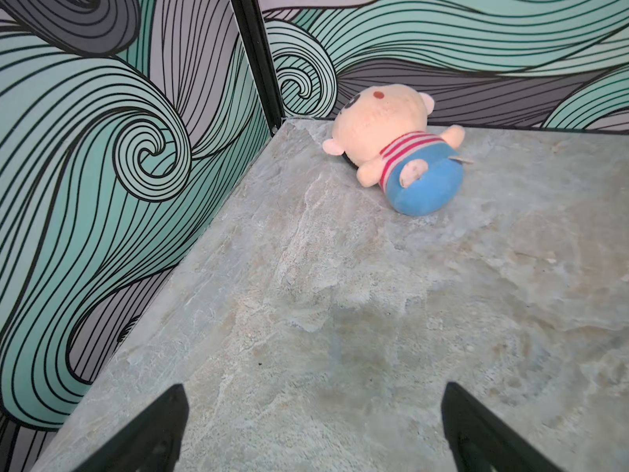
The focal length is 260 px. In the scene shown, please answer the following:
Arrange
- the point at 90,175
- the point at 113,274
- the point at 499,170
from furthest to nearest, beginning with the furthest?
the point at 499,170 > the point at 113,274 > the point at 90,175

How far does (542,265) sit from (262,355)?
0.278 m

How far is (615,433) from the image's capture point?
0.571 ft

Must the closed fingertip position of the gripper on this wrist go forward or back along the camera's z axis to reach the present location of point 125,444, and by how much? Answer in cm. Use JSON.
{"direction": "back", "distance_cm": 2.8}

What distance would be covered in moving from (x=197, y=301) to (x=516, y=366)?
30.4cm

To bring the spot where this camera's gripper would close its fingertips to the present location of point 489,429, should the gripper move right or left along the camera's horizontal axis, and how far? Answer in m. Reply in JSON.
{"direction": "right", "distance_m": 0.047}

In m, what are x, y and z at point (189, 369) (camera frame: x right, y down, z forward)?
(-0.118, 0.118, 0.248)

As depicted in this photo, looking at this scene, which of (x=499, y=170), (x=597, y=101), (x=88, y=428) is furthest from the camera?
(x=597, y=101)

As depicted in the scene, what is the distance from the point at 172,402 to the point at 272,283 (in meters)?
0.208

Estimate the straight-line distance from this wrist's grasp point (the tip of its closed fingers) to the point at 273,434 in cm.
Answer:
15.0

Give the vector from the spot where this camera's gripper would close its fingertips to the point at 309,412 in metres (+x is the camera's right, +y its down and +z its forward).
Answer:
(-0.003, 0.080, 0.118)

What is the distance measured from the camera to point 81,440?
22.4 cm

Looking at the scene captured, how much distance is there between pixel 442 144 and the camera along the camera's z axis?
282 millimetres

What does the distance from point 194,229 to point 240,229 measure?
111mm

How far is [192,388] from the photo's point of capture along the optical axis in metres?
0.237

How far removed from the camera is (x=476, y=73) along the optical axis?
390 millimetres

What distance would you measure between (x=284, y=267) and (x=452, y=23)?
37.8 cm

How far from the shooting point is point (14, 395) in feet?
0.797

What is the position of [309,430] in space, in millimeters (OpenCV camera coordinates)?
(-4, 142, 203)

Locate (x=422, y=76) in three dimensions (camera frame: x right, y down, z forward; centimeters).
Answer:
(16.8, -23.1, 41.7)

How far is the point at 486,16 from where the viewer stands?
13.64 inches

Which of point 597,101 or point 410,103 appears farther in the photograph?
point 597,101

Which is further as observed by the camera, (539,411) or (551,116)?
(551,116)

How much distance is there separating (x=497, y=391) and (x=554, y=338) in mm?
67

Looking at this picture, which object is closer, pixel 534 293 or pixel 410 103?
pixel 534 293

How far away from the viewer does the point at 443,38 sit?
37.7 cm

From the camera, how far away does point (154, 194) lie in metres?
0.344
